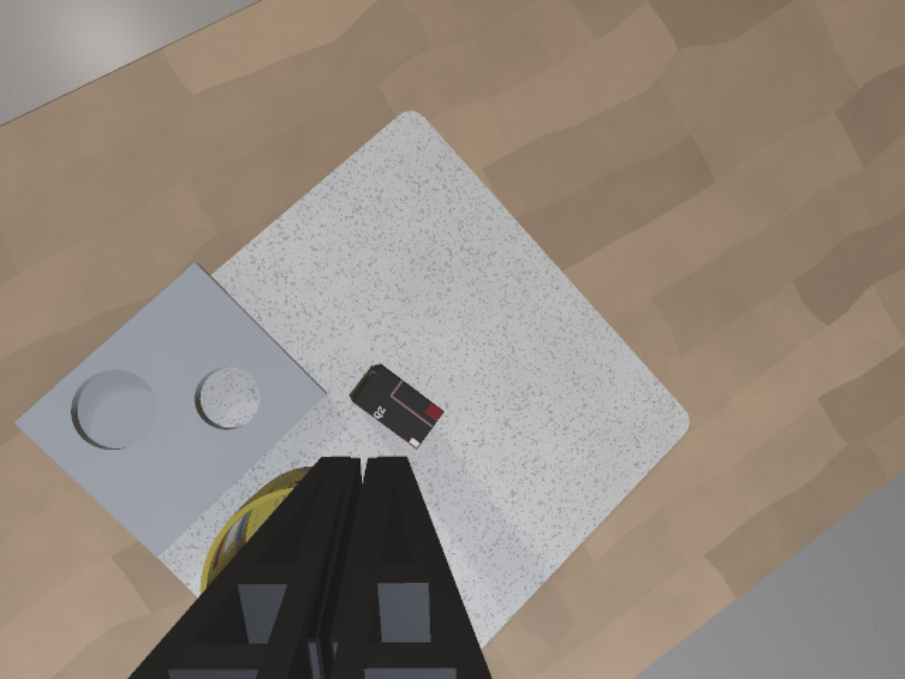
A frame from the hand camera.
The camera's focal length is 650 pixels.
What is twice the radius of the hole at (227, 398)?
41 mm
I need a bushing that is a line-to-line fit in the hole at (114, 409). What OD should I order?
51 mm
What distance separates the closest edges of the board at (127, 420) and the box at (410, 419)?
15 mm
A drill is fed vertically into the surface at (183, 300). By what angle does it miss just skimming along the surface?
90°
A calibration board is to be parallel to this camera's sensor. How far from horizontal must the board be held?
10°
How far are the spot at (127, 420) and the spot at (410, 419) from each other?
206 mm
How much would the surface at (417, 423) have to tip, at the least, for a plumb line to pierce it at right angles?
0°
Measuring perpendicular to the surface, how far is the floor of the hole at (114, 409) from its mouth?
10 mm
